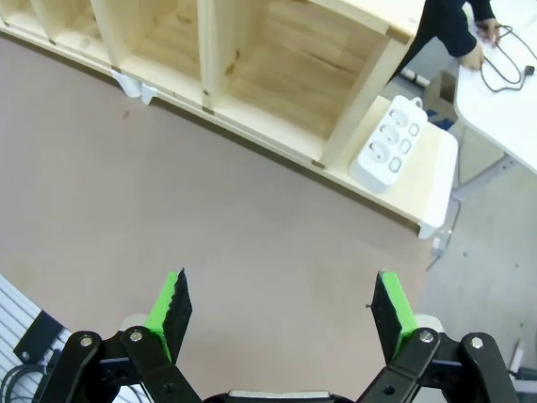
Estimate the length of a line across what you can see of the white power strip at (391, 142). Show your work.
Physical span ≈ 7.0 cm
Edge pixels: (373, 131), (410, 154)
Apparent span = √((410 - 373)² + (154 - 131)²) = 44 px
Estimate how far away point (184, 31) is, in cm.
56.6
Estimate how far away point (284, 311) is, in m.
0.486
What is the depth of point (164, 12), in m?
0.561
